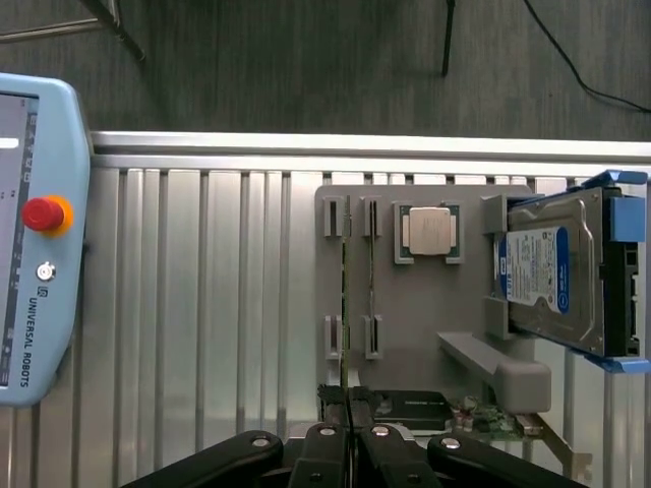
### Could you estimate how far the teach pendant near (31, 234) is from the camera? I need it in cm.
35.3 centimeters

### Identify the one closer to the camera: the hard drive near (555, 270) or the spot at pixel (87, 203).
the hard drive near (555, 270)

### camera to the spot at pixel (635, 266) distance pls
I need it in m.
0.235 meters

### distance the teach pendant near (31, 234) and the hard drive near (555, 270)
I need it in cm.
43.1 centimeters

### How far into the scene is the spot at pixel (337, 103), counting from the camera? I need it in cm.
124.5 centimeters

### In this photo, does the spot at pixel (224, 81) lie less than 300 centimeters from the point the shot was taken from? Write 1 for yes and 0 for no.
1

